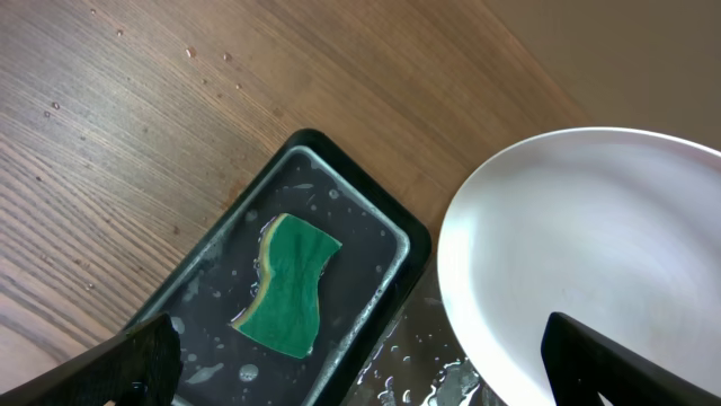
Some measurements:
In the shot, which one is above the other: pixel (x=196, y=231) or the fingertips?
Pixel (x=196, y=231).
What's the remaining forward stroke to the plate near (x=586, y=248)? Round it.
4 inches.
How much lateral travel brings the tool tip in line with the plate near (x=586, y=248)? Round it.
5 inches right.
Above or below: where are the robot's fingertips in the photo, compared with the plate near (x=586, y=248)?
Below.
